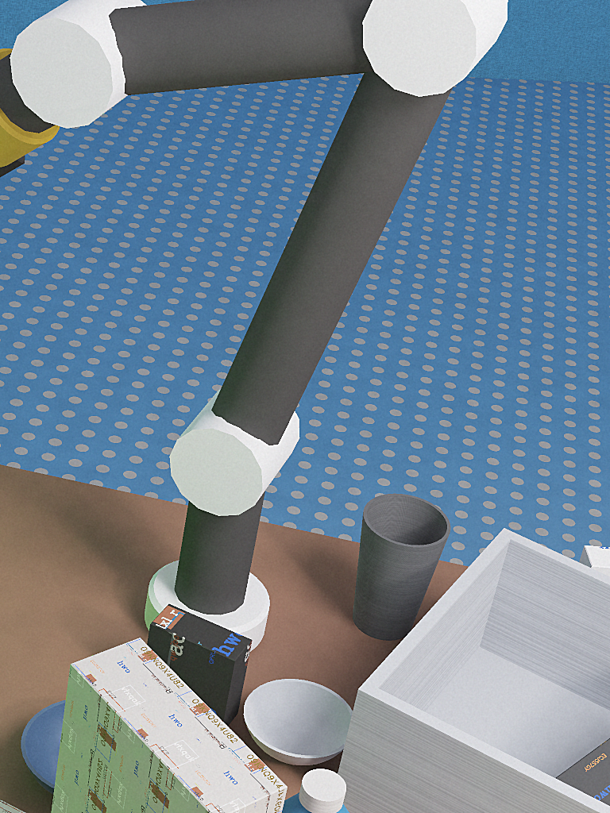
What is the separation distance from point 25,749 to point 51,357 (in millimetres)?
2241

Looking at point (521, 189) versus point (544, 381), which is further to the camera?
point (521, 189)

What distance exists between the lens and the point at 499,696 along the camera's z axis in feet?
4.88

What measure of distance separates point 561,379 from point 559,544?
603mm

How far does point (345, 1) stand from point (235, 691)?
537 millimetres

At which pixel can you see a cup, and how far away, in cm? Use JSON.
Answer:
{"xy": [395, 564], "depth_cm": 147.6}

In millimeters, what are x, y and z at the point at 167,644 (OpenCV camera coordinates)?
(-106, 183, 1377)

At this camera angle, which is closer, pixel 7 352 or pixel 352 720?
pixel 352 720

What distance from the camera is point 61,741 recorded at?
3.879 ft

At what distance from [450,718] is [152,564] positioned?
29.8 centimetres

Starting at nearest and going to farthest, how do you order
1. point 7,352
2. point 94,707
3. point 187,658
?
point 94,707
point 187,658
point 7,352

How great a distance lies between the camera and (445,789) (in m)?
1.28

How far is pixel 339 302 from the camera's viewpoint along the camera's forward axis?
1301 mm

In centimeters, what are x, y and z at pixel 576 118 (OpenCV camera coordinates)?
(76.3, -81.0, 502.5)

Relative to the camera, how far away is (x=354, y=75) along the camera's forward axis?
197.66 inches

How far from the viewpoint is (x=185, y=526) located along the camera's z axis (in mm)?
1446

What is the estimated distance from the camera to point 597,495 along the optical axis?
3416 mm

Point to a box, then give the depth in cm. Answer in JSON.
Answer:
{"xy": [202, 657], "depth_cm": 136.8}

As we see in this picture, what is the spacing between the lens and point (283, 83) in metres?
4.88
